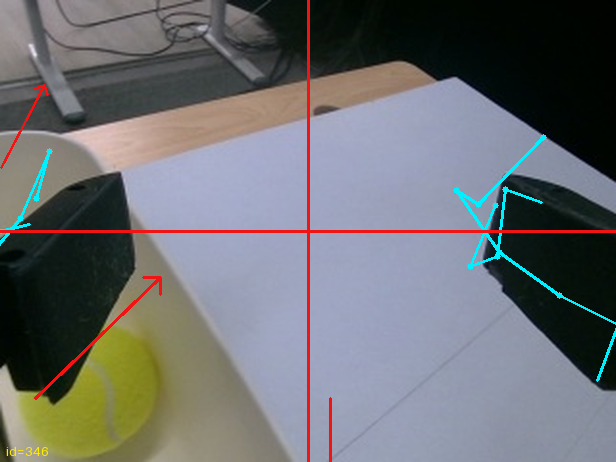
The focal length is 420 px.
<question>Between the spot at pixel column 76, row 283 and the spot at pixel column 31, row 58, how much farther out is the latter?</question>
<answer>approx. 152.3 centimetres</answer>
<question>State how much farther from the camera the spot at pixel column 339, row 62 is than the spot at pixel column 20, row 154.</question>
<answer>approx. 146.8 centimetres</answer>
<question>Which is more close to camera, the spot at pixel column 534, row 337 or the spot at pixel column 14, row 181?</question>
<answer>the spot at pixel column 14, row 181</answer>
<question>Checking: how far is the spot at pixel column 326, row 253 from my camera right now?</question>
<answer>approx. 36.9 centimetres</answer>
